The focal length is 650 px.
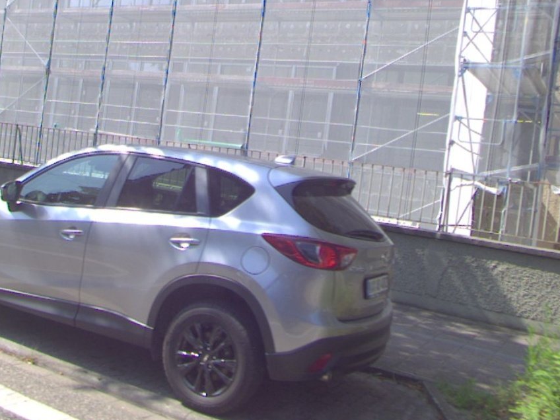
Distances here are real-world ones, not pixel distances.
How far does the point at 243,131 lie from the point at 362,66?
15.8 ft

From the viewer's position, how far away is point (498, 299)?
8143 mm

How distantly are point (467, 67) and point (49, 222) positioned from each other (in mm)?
9688

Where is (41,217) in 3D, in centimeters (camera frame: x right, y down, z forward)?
(-187, 6, 494)

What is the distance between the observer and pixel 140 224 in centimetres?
447

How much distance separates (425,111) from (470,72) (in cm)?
297

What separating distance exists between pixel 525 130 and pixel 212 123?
10.6m

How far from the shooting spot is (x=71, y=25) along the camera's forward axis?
23.3m

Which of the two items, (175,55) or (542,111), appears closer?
(542,111)

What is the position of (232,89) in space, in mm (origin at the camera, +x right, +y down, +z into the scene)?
(-1376, -3308, 18381)

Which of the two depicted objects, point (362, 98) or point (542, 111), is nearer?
point (542, 111)

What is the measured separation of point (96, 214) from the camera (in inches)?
186

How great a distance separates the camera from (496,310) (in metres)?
8.14

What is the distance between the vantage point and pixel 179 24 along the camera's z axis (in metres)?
21.1

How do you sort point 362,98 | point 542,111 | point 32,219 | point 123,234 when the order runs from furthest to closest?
point 362,98, point 542,111, point 32,219, point 123,234

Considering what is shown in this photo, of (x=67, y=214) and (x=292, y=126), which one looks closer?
(x=67, y=214)

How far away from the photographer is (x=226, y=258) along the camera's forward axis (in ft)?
14.0

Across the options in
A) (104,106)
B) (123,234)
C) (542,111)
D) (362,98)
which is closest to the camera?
(123,234)

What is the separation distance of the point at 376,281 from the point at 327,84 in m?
13.1

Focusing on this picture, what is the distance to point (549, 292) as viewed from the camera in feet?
25.9

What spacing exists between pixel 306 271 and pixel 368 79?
43.2 ft

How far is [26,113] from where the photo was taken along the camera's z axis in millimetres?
22160

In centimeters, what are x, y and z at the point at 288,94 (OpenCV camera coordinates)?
(20, -302, 1760)
